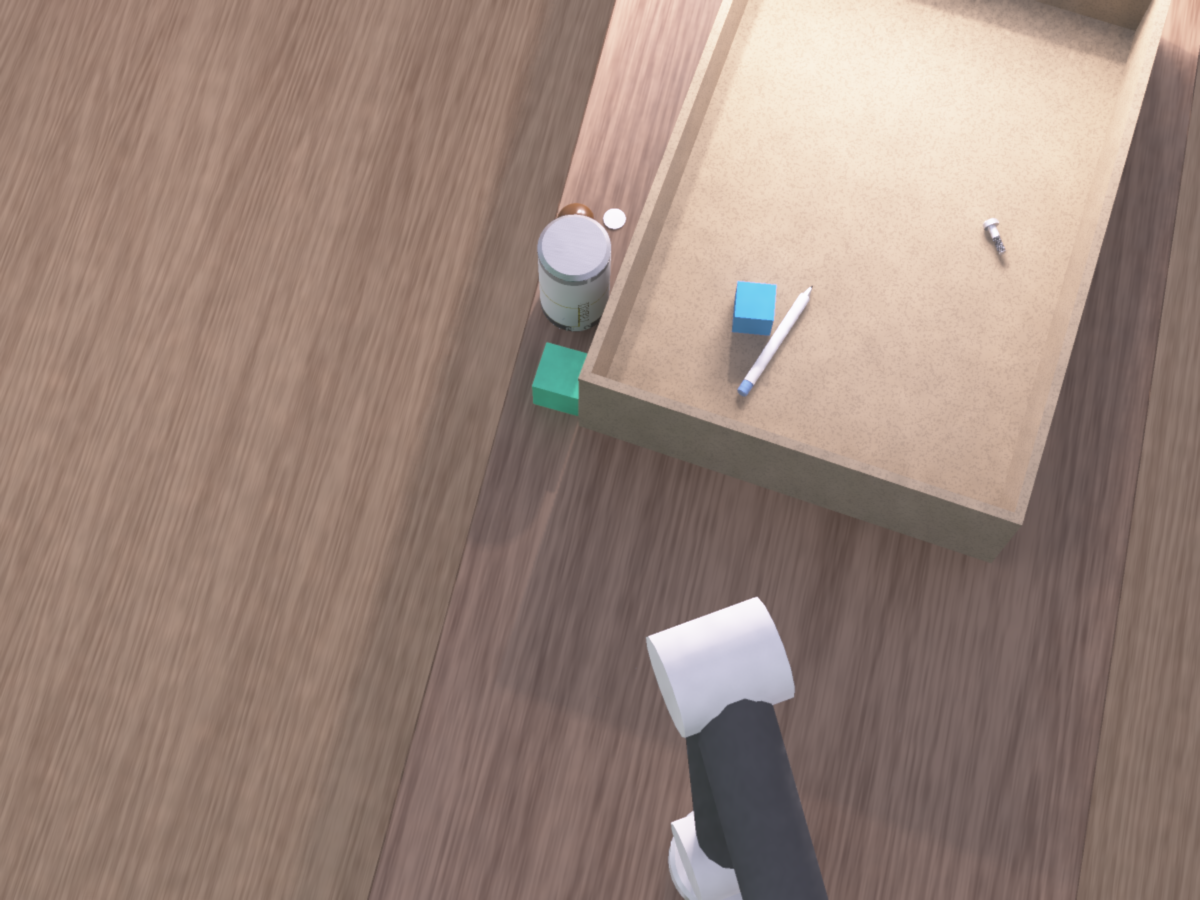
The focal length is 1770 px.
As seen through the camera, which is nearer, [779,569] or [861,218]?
[779,569]

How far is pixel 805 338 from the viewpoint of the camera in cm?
168.1

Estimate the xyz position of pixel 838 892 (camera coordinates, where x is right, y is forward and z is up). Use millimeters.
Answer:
(205, 1514, -380)

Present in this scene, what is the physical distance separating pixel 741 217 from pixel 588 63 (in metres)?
1.136

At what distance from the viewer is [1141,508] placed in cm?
254.6

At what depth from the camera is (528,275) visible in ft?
8.725

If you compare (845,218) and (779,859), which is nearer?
(779,859)

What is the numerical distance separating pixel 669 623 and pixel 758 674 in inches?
18.21

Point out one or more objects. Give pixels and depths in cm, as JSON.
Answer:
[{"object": "can", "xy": [574, 272], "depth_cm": 157.1}, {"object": "bolt", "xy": [994, 234], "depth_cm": 170.7}]

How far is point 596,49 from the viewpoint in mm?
2790

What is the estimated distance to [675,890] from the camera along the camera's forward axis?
1.514 meters

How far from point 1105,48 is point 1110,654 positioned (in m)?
0.627

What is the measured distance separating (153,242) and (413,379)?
0.458 meters

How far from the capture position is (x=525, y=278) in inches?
104.64

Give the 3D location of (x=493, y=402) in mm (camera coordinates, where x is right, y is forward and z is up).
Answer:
(-156, 2591, 70)

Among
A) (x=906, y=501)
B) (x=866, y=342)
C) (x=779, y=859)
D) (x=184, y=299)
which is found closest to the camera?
(x=779, y=859)

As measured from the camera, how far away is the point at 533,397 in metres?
1.644

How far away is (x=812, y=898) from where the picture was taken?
1130 millimetres
